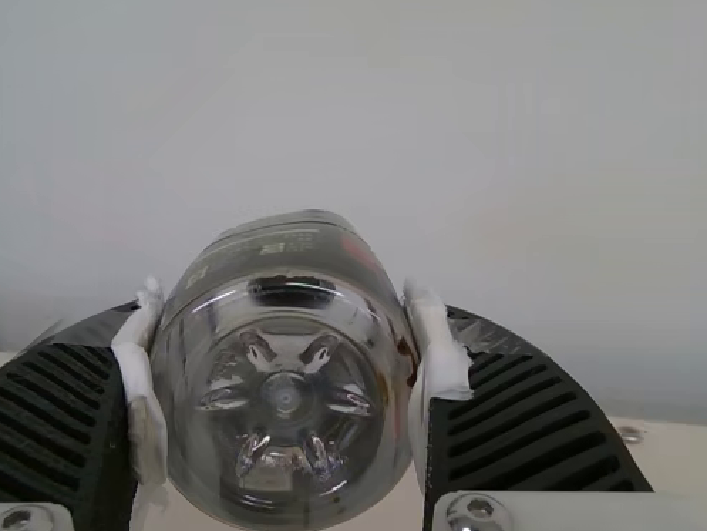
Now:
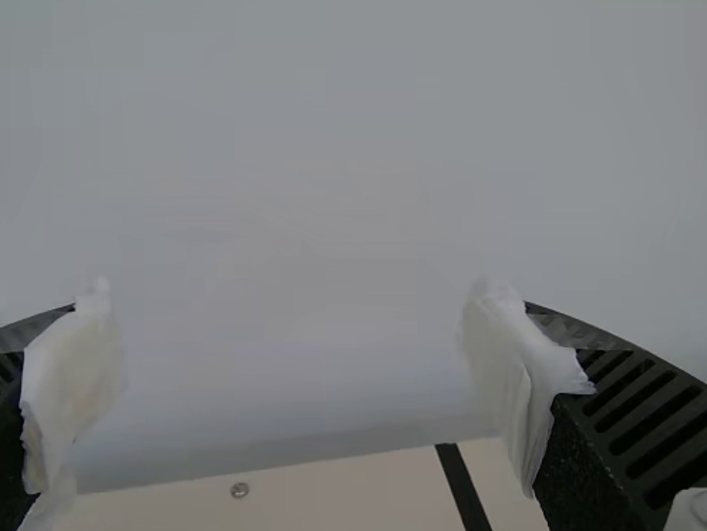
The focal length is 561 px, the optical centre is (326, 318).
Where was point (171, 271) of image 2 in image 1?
[605, 127]
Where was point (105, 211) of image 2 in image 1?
[555, 33]
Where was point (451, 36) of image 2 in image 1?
out of view
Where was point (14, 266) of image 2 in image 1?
[420, 94]
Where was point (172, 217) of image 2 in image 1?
[637, 51]
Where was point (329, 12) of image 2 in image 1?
out of view
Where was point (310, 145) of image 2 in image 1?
out of view
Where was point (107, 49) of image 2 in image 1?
out of view
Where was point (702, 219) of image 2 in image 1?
out of view
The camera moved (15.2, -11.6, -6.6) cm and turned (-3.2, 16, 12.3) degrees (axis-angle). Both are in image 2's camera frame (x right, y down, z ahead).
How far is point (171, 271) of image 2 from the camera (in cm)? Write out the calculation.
In image 1: (605, 127)
Lens distortion: small
Corrected for the turn = (605, 127) rotated by (3.2, -16, -12.3) degrees = (389, 73)
Shift in x = 389 - 171 = 218 px
Pixels from centre = 389 - 326 = 63 px
Depth = (focal length * move right - pixels from centre * move ahead) / shift = (561 * 15.2 - 63 * (-6.6)) / 218 = (8527.2 - (-415.8)) / 218 = 8943 / 218 = 41.0 cm
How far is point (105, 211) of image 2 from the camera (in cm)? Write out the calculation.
In image 1: (555, 33)
Lens distortion: small
Corrected for the turn = (555, 33) rotated by (3.2, -16, -12.3) degrees = (327, -15)
Shift in y = -15 - 211 = -226 px
Pixels from centre = -15 - 318 = -333 px
Depth = (focal length * move down - pixels from centre * move ahead) / shift = (561 * (-11.6) - (-333) * (-6.6)) / (-226) = (-6507.6 - 2197.8) / (-226) = -8705.4 / (-226) = 38.5 cm
